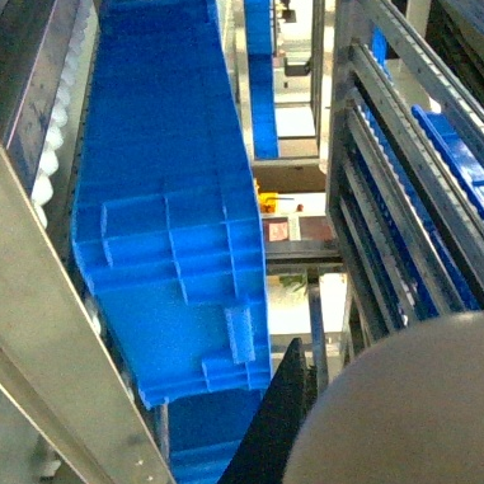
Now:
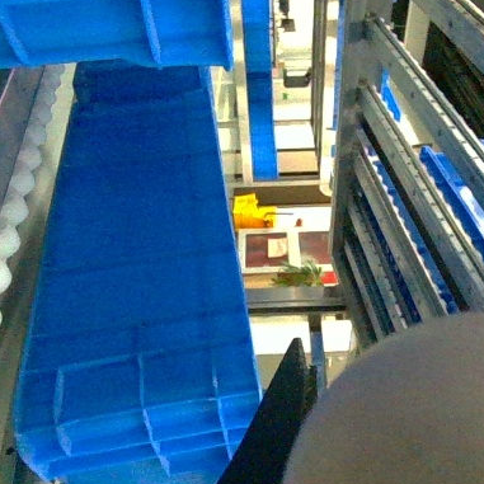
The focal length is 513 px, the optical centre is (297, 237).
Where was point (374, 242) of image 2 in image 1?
[367, 193]
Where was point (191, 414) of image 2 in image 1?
[206, 239]
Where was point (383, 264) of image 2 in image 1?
[375, 212]
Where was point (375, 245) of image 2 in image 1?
[368, 196]
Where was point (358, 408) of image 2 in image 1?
on the gripper
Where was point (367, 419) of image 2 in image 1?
on the gripper
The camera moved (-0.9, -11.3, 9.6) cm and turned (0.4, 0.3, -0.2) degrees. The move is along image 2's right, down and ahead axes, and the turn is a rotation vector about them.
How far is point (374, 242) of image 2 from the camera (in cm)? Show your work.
In image 1: (367, 193)
Lens distortion: small
With the camera's turn undone = (367, 193) rotated by (-0.4, -0.3, 0.2) degrees = (364, 197)
Parallax in y = 197 - 242 = -45 px
Pixels from centre = 197 - 237 = -40 px
Depth = (focal length * move down - pixels from centre * move ahead) / parallax = (513 * (-11.3) - (-40) * 9.6) / (-45) = (-5796.9 - (-384)) / (-45) = -5412.9 / (-45) = 120.3 cm
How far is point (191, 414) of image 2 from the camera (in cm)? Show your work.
In image 1: (206, 239)
Lens distortion: small
With the camera's turn undone = (206, 239) rotated by (-0.4, -0.3, 0.2) degrees = (203, 242)
Parallax in y = 242 - 414 = -172 px
Pixels from centre = 242 - 237 = 5 px
Depth = (focal length * move down - pixels from centre * move ahead) / parallax = (513 * (-11.3) - 5 * 9.6) / (-172) = (-5796.9 - 48) / (-172) = -5844.9 / (-172) = 34.0 cm
